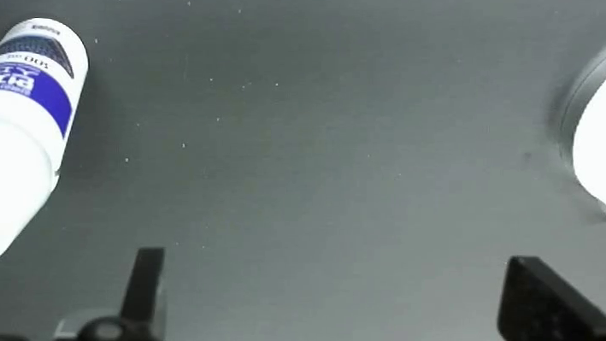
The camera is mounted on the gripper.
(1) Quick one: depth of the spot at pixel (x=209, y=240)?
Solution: Approx. 536 mm.
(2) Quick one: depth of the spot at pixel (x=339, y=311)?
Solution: Approx. 603 mm.
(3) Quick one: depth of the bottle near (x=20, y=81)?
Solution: Approx. 312 mm.
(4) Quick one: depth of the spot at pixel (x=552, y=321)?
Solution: Approx. 143 mm.
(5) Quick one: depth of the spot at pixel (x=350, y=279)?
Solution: Approx. 588 mm.
